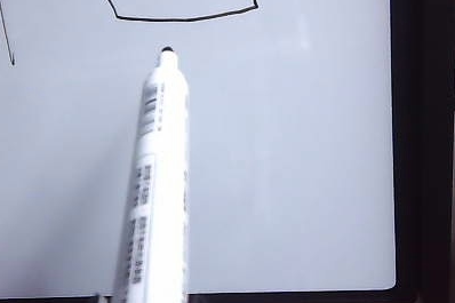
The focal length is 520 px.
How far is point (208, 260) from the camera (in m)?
0.455
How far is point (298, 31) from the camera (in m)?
0.362
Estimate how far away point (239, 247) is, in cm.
44.5
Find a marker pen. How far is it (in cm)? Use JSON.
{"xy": [149, 298], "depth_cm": 9.6}
